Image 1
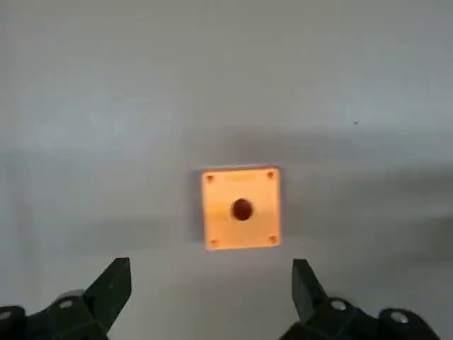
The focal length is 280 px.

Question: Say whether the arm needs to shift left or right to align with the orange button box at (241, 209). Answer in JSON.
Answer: {"result": "right"}

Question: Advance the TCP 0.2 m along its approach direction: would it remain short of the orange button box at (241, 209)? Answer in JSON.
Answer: {"result": false}

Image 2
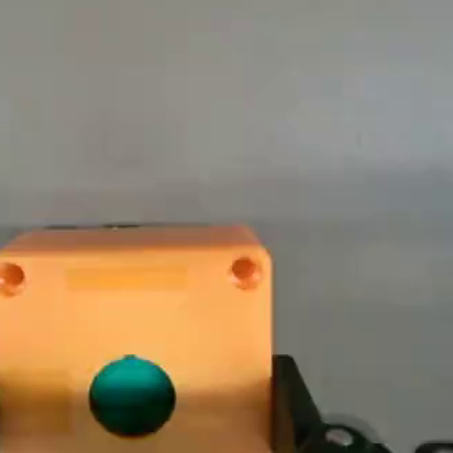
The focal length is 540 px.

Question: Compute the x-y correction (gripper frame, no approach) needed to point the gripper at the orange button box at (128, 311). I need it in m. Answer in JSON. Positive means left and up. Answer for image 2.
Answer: {"left_m": 0.001, "up_m": 0.023}

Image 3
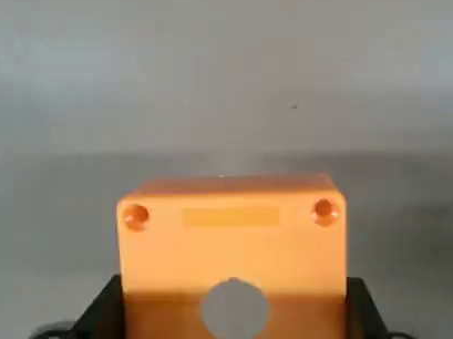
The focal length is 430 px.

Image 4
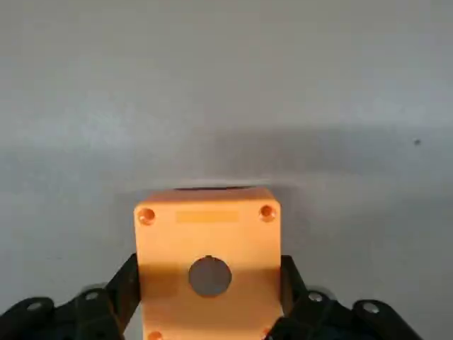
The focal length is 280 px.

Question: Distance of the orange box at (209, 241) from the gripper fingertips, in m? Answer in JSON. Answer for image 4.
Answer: {"result_m": 0.031}

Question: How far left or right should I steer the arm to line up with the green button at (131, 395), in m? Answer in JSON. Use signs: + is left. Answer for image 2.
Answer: {"left_m": 0.001}

